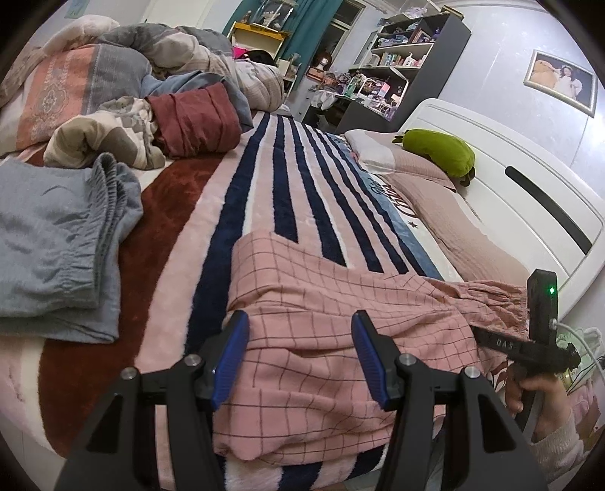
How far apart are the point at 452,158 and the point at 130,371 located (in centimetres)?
111.3

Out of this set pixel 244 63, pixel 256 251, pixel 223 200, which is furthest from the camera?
pixel 244 63

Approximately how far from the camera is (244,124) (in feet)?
1.547

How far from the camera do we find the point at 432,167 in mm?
828

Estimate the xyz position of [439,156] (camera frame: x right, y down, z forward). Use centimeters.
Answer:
(60.2, -42.8, 81.3)

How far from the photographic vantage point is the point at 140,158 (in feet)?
0.817

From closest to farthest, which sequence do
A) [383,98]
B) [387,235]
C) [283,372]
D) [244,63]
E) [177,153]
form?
[283,372], [177,153], [387,235], [244,63], [383,98]

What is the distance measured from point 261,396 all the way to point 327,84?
9.879 feet

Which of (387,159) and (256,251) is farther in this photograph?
(387,159)

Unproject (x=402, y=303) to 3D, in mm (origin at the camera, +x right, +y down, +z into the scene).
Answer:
(114, 55, 238)

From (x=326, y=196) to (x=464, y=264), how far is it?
1.242 ft

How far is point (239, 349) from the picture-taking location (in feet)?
0.327

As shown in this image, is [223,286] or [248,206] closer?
[223,286]

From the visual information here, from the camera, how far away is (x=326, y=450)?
11.7cm

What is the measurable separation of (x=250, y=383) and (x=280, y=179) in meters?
0.387

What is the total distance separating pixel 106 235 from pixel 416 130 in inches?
46.13

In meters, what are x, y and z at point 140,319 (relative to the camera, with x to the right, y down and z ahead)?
(-0.114, 0.046, 0.130)

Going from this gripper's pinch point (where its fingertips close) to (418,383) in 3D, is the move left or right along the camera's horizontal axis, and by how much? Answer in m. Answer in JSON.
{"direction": "right", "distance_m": 0.040}

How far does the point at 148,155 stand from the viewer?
0.262m

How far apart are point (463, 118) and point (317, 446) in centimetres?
149.7

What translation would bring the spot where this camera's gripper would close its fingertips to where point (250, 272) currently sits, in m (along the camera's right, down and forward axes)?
(-0.039, -0.021, 0.045)

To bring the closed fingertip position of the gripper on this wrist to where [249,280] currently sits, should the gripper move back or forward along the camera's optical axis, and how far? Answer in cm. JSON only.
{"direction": "forward", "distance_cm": 4.0}

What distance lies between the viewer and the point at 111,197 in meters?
0.138

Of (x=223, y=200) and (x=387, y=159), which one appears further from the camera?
(x=387, y=159)

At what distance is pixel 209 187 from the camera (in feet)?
0.979

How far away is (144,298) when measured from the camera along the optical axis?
5.64 inches

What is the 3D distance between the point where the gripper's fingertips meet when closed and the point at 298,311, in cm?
2.5
